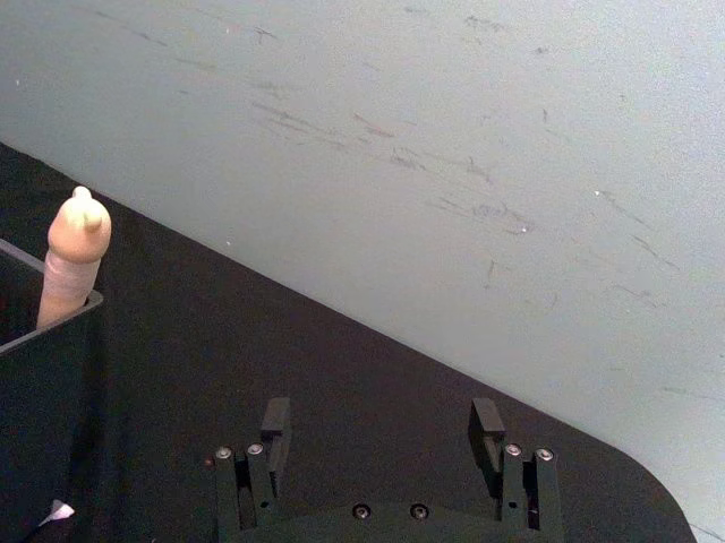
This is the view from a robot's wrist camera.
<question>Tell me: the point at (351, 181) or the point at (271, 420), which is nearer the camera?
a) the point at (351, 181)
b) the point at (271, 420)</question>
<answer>b</answer>
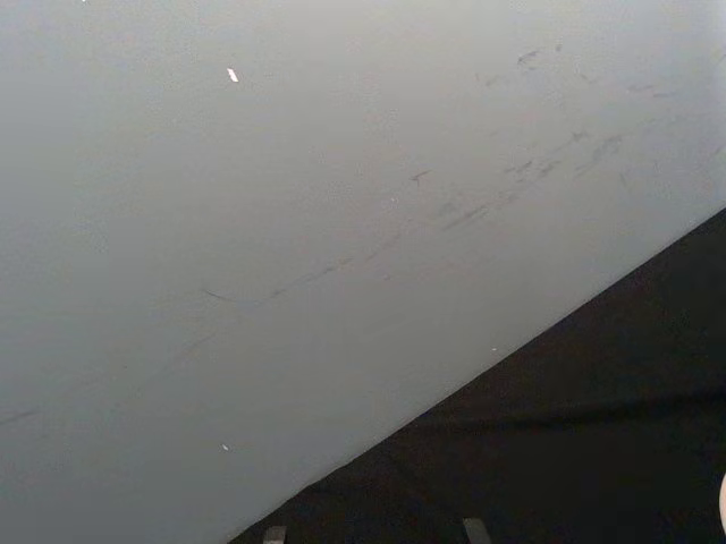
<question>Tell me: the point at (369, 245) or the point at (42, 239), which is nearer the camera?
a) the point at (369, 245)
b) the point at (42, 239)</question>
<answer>b</answer>
